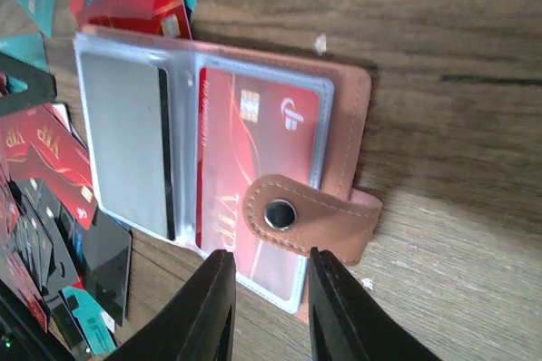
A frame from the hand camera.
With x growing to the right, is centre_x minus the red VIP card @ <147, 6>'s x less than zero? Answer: no
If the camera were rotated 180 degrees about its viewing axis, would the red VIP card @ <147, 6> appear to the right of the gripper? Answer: yes
